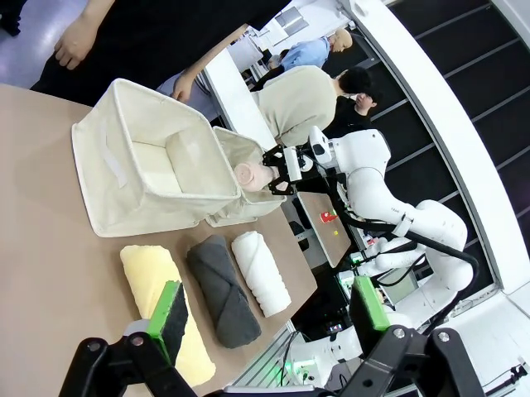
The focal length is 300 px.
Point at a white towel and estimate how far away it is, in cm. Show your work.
Pixel: (261, 271)
Edges: (243, 233), (278, 312)
Size in pixels = √((278 - 243)² + (312 - 233)²) = 86 px
Physical size ≈ 21.0 cm
Depth = focal length · physical size / size in pixels = 300 · 21.0 / 86 = 73.3 cm
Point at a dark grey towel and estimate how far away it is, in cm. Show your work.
Pixel: (221, 285)
Edges: (204, 300), (240, 285)
Size in pixels = √((240 - 204)² + (300 - 285)²) = 39 px
Physical size ≈ 7.2 cm
Depth = focal length · physical size / size in pixels = 300 · 7.2 / 39 = 55.4 cm
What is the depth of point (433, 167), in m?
3.900
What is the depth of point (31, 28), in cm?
123.5
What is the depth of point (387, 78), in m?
3.991
